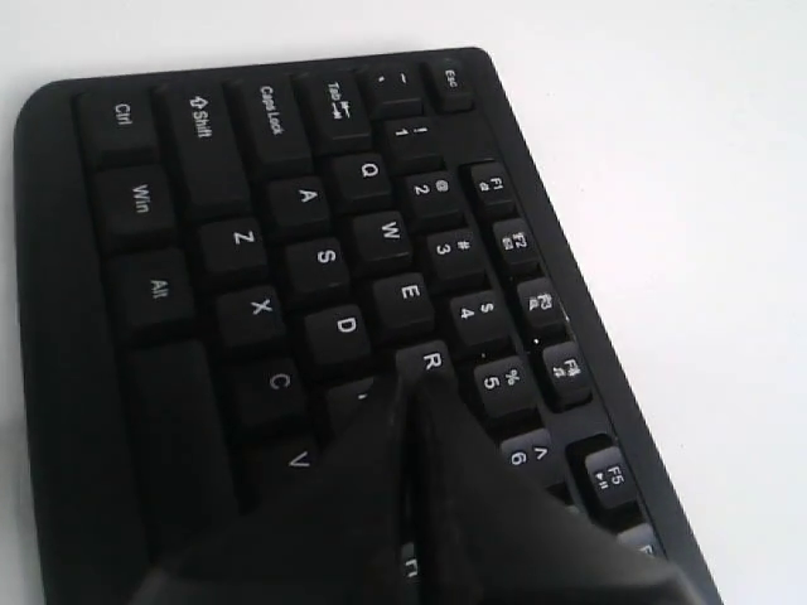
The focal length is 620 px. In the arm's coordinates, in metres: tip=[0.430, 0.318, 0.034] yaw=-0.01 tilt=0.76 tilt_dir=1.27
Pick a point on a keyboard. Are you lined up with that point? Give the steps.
Keyboard: at (259, 238)
Going straight down, the gripper lands at: (373, 463)
Gap right in the image: about -0.031 m
Gap up in the image: about 0.054 m
Image right, in the arm's axes = (cos(yaw), sin(yaw)) = (cos(-0.01), sin(-0.01)) = (1.000, -0.010)
Image up, in the arm's axes = (-sin(yaw), cos(yaw)) = (0.010, 1.000)
Move = gap right * image right + gap up * image up = -0.031 * (1.000, -0.010) + 0.054 * (0.010, 1.000) = (-0.030, 0.054) m
New position = tip + move = (0.430, 0.318) + (-0.030, 0.054) = (0.400, 0.372) m
Distance to move = sqrt((-0.030)^2 + 0.054^2) = 0.062 m
Lined up (within 0.02 m)? 0.062 >= 0.02, so no
